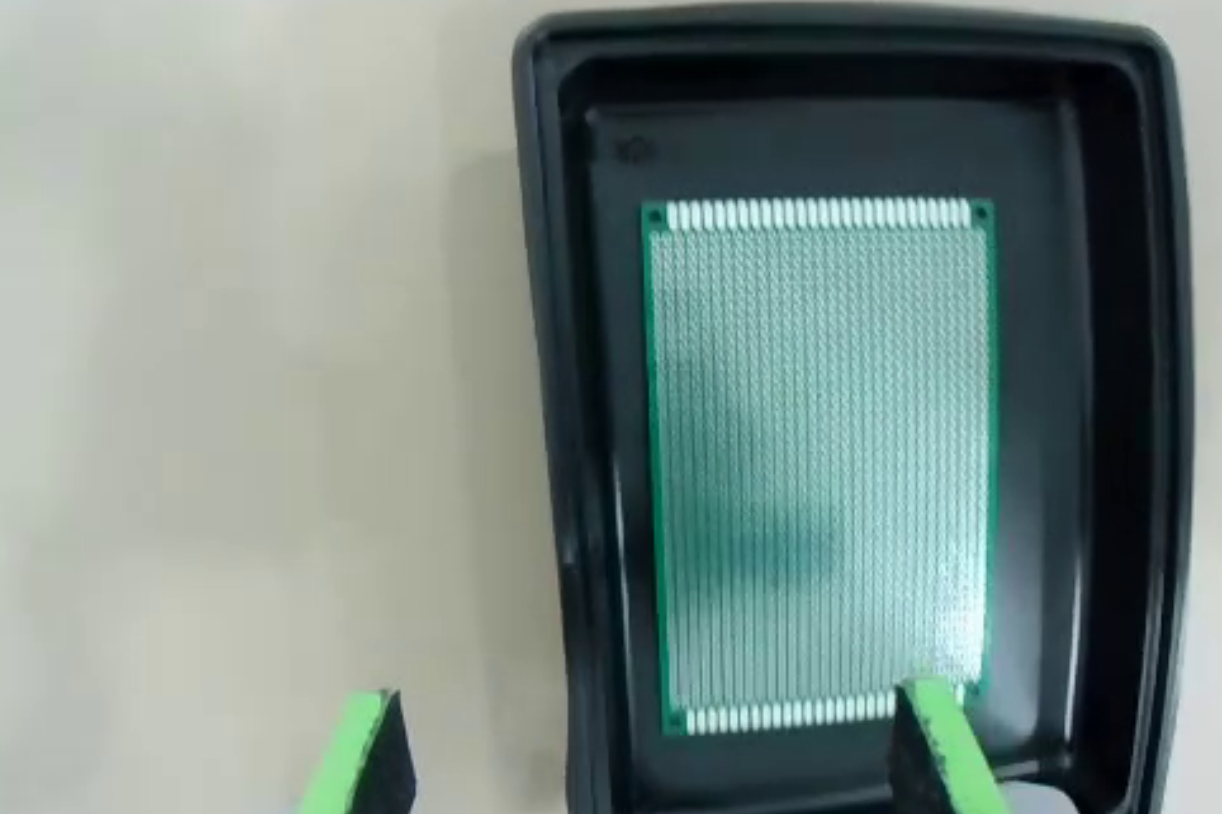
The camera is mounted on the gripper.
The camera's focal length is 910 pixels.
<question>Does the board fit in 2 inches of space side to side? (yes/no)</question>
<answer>no</answer>
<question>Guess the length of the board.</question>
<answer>Looks like 4.8 inches.</answer>
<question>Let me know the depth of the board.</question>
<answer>The depth is 7.9 inches.</answer>
